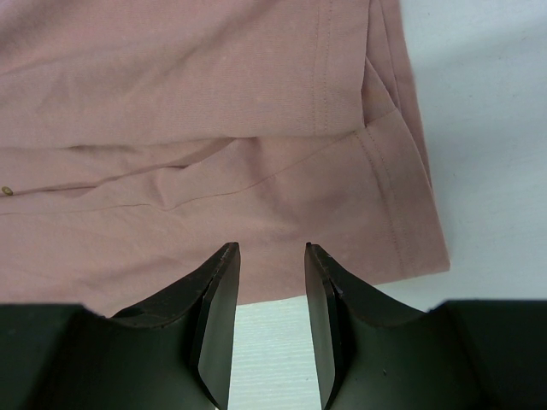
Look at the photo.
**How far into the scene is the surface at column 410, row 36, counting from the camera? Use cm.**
17.3 cm from the camera.

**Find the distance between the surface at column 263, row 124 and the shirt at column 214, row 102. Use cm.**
3.1 cm

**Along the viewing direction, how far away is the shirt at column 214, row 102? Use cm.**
That's 19.7 cm.

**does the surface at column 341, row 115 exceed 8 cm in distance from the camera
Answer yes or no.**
Yes

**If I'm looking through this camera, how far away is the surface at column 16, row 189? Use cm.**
Its depth is about 23.7 cm.

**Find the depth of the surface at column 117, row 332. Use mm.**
About 43 mm.

